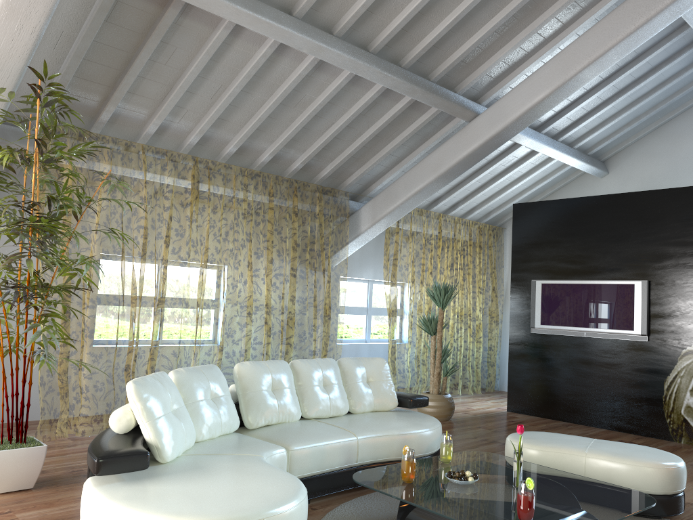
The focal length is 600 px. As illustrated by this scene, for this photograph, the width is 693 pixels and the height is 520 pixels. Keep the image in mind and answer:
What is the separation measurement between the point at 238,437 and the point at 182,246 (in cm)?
755

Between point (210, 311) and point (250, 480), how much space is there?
8.01 meters

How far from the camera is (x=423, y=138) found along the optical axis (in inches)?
270

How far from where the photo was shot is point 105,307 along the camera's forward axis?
30.3ft

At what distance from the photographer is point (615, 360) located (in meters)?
6.55

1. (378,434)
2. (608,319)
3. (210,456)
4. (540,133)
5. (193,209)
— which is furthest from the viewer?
(193,209)

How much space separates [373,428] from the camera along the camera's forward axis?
4092 mm

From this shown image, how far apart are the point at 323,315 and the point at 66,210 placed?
779cm

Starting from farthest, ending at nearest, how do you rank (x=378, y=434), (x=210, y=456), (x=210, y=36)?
(x=210, y=36) > (x=378, y=434) > (x=210, y=456)

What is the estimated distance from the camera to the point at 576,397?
22.4 feet

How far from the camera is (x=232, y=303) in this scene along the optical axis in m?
10.9

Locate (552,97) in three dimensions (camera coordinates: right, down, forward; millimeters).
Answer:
(1968, -1548, 5731)

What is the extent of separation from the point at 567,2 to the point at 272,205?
1152 centimetres

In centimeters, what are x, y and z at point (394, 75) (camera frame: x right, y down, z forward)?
(43, -164, 535)

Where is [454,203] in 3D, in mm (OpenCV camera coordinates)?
(1548, -810, 8605)

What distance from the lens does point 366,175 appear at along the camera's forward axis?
724 centimetres

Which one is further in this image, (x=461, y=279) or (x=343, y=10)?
(x=461, y=279)

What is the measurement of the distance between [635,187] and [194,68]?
20.3ft

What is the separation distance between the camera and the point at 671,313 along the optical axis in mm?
6191

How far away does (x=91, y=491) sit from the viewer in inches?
100

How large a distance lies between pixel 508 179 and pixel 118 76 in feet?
17.8

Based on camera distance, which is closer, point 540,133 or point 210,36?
point 210,36
